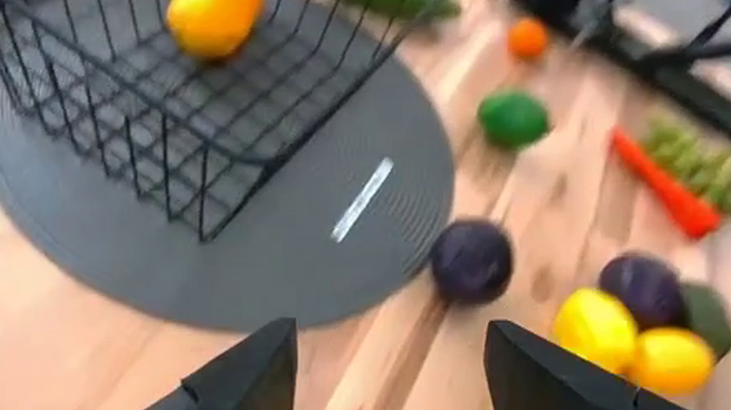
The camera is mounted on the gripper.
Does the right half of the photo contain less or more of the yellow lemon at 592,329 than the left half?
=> more
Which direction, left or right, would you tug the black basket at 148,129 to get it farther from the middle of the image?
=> left
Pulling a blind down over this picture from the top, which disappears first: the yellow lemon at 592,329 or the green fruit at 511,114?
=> the green fruit
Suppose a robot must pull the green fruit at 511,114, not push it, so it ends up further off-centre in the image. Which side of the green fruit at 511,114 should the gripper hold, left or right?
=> right
